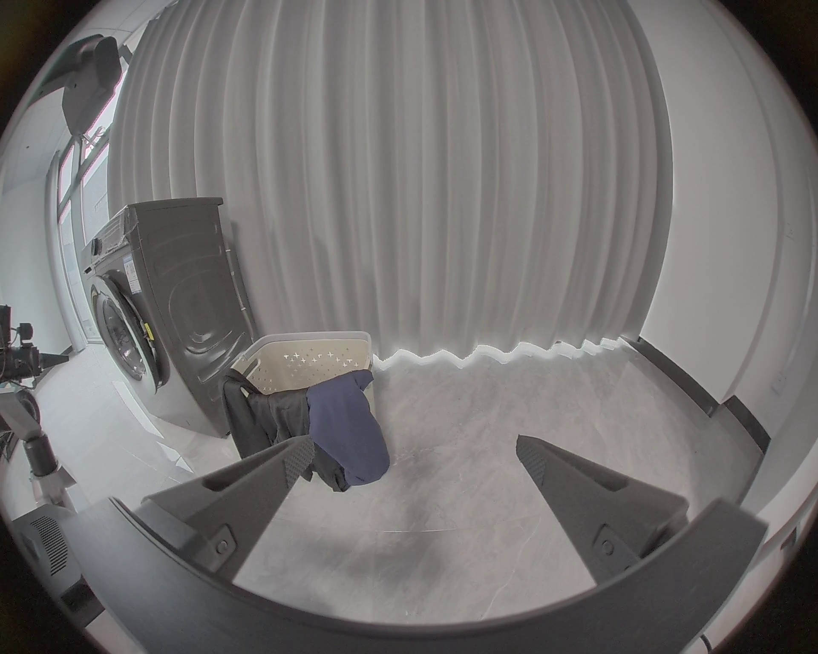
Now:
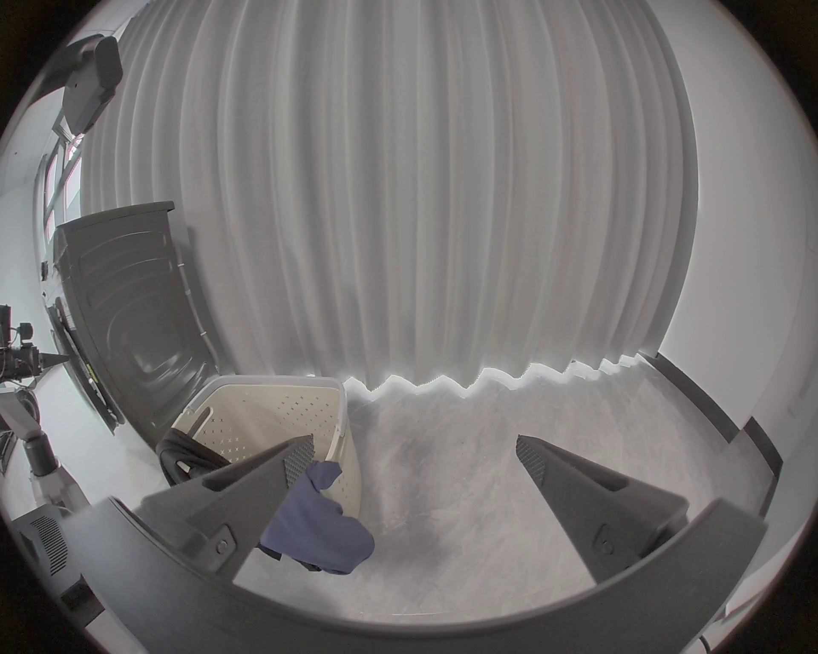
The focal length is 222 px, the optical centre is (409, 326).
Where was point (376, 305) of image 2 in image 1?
[389, 287]
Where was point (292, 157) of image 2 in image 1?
[326, 169]
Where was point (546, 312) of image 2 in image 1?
[528, 295]
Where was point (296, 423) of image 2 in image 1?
[327, 374]
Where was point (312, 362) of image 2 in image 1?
hidden
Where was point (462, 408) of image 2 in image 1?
[459, 374]
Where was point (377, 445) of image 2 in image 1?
[389, 400]
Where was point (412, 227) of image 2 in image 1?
[418, 226]
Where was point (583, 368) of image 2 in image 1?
[567, 348]
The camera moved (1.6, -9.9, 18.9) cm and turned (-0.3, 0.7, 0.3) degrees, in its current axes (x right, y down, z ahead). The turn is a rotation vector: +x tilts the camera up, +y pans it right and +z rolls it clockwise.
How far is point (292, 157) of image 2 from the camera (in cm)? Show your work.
In image 1: (326, 169)
Lens distortion: too large to triangulate
Depth by eye ≈ 49.4 cm
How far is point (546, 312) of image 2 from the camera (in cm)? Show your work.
In image 1: (528, 295)
Lens distortion: too large to triangulate
Depth by eye ≈ 76.7 cm
